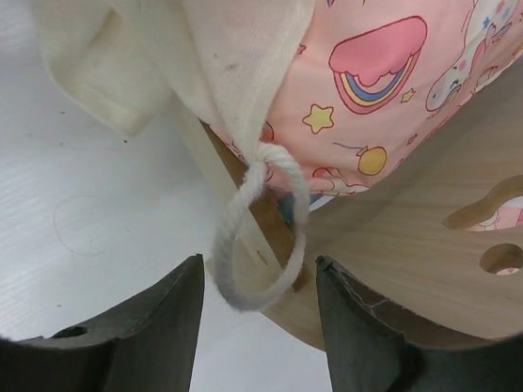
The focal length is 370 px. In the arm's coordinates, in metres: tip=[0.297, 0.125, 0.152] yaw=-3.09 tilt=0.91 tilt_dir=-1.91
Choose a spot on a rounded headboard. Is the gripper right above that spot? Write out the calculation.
Rounded headboard: pixel (435, 230)
Where the gripper would land: (179, 232)
Offset right in the image: about 0.080 m
Offset up in the image: about 0.011 m
Image right, in the arm's axes = (cos(yaw), sin(yaw)) = (cos(-3.09), sin(-3.09)) = (-0.999, -0.052)
Image up, in the arm's axes = (-sin(yaw), cos(yaw)) = (0.052, -0.999)
Move = offset right * image right + offset up * image up = 0.080 * (-0.999, -0.052) + 0.011 * (0.052, -0.999) = (-0.079, -0.015) m
Goal = tip + move = (0.297, 0.125) + (-0.079, -0.015) = (0.218, 0.110) m
Length of the move = sqrt((-0.079)^2 + (-0.015)^2) = 0.080 m
Lined up (within 0.02 m)? 0.080 >= 0.02, so no
